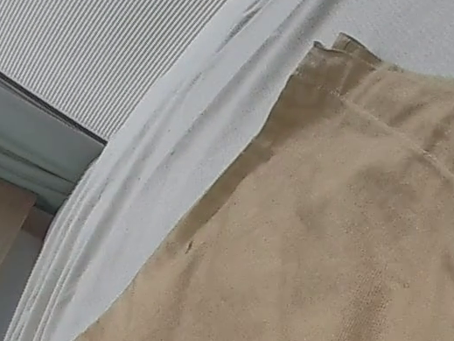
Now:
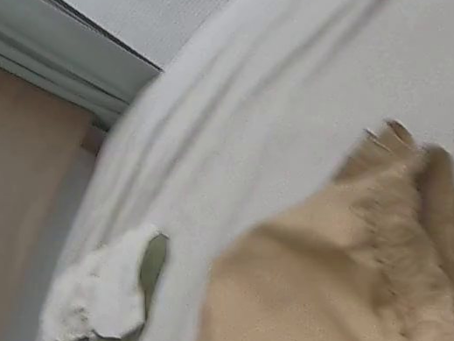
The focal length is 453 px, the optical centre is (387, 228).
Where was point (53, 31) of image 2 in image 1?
out of view
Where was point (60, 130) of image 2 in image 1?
out of view
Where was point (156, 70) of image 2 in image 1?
[104, 138]
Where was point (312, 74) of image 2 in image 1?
[220, 140]
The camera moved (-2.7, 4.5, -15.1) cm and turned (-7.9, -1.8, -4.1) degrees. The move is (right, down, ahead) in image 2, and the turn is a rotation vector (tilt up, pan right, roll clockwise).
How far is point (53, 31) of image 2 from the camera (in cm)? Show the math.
Same point in image 1: out of view, so can't triangulate
Estimated depth ≈ 102.9 cm
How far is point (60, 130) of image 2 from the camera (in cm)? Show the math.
Same point in image 1: out of view, so can't triangulate
Estimated depth ≈ 116.7 cm
